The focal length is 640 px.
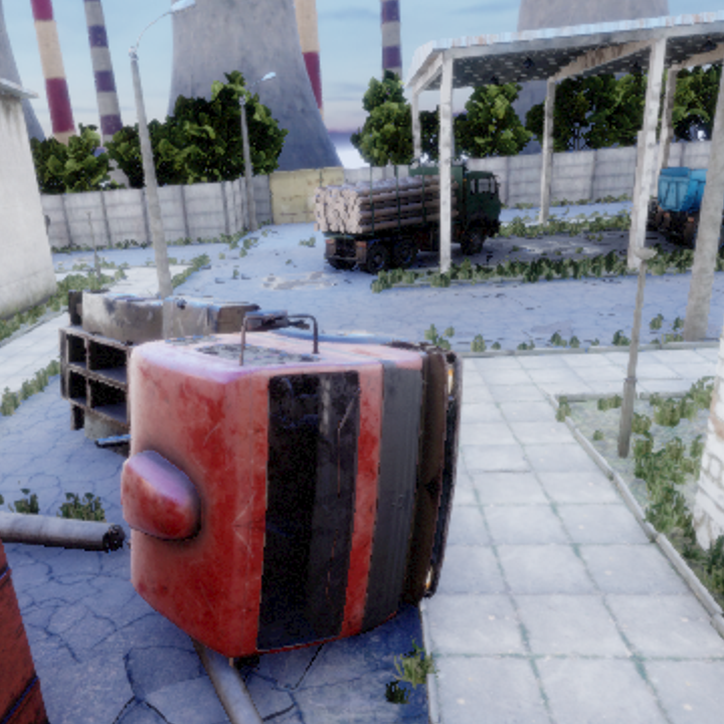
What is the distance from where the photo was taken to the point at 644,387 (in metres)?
13.9

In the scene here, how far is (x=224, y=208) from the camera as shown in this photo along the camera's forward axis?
1659 inches

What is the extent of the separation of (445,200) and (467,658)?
66.9 ft

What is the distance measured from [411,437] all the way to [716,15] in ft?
74.3

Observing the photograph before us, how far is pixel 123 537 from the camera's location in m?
8.59

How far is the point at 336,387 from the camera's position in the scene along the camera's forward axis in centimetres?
604

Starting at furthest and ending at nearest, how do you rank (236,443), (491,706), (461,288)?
(461,288) > (491,706) > (236,443)

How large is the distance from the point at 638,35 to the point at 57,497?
76.2 ft

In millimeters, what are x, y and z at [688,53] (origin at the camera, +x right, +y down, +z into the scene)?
(14868, -14269, 32627)

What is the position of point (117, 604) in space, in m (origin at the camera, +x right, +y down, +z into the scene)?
(-3.00, 2.96, 7.43)

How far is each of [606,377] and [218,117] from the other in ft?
128

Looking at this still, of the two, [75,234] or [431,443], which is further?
[75,234]

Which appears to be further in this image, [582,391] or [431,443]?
[582,391]

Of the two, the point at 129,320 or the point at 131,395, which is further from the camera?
the point at 129,320

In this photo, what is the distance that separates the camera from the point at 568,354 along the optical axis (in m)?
16.2

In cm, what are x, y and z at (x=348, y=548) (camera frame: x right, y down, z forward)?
(-16, 183, 629)

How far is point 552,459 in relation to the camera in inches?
429

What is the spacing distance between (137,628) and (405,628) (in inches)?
120

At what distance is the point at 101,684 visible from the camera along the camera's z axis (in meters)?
6.11

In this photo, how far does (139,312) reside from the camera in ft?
33.9

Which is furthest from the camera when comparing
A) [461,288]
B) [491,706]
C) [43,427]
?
[461,288]

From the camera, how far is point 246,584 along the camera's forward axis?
228 inches

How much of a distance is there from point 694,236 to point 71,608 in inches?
1089
